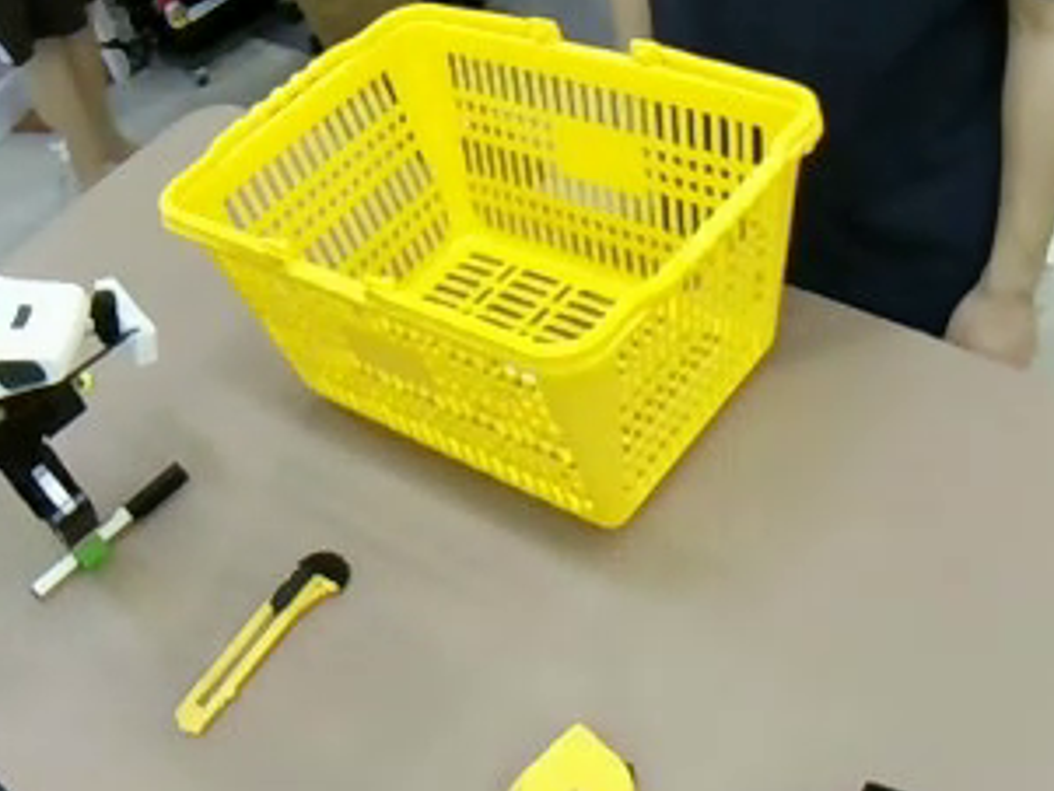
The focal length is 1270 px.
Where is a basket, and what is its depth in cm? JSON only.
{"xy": [502, 232], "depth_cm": 94.3}
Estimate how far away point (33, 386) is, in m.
0.668
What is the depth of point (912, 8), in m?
0.843
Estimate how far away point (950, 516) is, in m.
0.737
